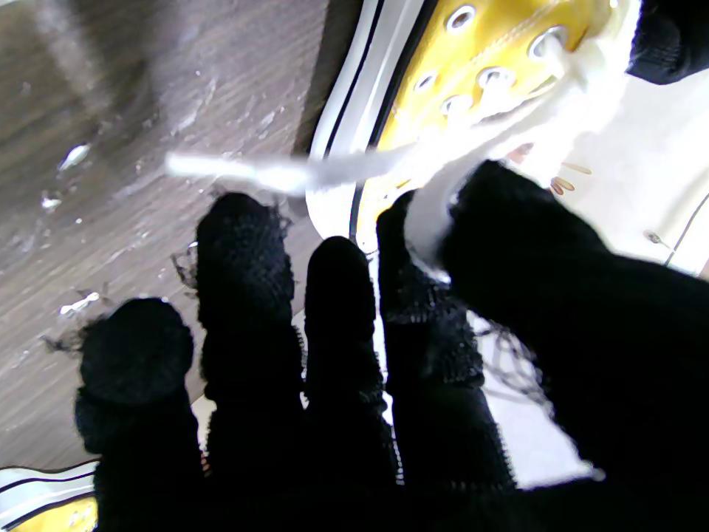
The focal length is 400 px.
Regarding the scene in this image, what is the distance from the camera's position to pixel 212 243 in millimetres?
82

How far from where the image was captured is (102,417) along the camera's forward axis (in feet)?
0.241

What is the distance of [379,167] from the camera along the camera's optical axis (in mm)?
169

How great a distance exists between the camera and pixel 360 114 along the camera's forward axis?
0.525 feet

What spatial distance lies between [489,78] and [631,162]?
691 mm

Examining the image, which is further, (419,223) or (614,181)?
(614,181)

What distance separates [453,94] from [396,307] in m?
0.091

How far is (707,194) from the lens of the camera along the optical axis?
0.701 meters

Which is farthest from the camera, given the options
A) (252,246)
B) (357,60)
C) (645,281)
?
(357,60)

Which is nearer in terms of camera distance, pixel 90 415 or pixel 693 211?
pixel 90 415

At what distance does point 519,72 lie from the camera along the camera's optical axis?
0.461 ft

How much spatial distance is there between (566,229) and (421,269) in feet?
0.101

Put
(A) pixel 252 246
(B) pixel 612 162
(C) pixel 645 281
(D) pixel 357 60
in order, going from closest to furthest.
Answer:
(C) pixel 645 281, (A) pixel 252 246, (D) pixel 357 60, (B) pixel 612 162

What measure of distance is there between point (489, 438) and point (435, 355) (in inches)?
0.90

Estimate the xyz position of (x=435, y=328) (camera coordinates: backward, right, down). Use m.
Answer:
(-0.097, 0.019, 0.015)

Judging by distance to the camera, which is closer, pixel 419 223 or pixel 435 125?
pixel 419 223

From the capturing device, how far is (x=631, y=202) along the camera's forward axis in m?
0.701

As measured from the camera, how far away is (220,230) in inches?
3.20

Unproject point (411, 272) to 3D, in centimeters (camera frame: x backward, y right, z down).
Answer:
(-9.4, 1.3, 0.1)

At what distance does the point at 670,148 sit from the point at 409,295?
798 millimetres

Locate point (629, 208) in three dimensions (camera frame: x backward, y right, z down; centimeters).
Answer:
(-70.2, 44.3, -9.3)

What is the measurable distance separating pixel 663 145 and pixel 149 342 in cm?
84.2

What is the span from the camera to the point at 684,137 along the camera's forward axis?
69.2cm
